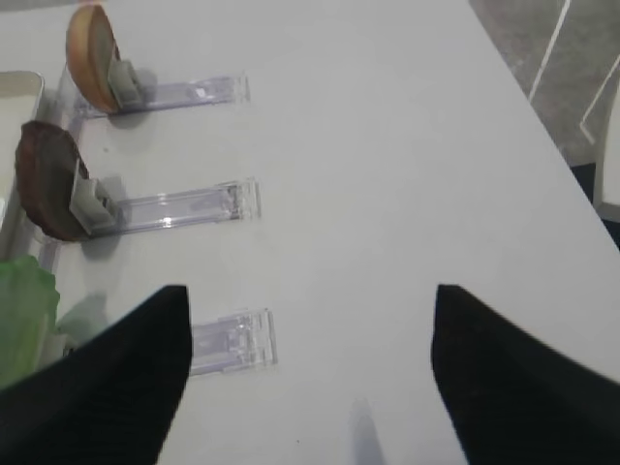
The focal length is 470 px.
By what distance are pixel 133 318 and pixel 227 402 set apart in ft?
0.770

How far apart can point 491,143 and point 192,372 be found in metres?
0.325

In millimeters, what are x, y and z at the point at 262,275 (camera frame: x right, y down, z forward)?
(-39, 45, 365)

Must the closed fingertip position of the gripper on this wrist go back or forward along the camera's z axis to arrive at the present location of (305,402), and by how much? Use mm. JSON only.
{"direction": "forward", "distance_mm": 186}

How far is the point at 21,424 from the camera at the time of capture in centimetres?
6.1

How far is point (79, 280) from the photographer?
368mm

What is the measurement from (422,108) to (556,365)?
1.380 ft

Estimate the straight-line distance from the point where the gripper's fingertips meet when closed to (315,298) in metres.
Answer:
0.233

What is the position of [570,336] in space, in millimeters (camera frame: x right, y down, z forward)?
(179, 83, 332)

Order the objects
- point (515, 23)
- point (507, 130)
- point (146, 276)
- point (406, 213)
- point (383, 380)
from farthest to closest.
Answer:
point (515, 23), point (507, 130), point (406, 213), point (146, 276), point (383, 380)

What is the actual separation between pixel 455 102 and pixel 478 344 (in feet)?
1.387

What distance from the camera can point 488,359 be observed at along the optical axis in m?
0.089

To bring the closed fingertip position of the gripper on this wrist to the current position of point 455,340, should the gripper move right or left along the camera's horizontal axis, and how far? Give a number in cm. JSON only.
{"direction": "right", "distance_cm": 3.2}

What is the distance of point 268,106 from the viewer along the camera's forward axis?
1.575 feet

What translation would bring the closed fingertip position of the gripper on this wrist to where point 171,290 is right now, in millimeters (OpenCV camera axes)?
(-33, -8, -9)

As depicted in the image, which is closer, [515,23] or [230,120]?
[230,120]

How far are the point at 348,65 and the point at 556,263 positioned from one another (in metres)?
0.291

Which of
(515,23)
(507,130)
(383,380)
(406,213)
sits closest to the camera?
(383,380)

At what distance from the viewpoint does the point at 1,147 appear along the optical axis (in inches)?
17.89

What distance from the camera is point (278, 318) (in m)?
0.344

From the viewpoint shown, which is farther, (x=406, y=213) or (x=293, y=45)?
(x=293, y=45)

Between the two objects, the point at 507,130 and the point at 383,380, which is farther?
the point at 507,130

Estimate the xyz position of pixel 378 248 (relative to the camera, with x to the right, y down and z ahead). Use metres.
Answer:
(0.052, 0.025, 0.378)

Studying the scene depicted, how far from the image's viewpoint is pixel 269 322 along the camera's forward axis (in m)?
0.342

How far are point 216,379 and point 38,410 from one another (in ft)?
0.878

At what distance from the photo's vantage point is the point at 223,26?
564 millimetres

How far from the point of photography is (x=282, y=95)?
1.603 feet
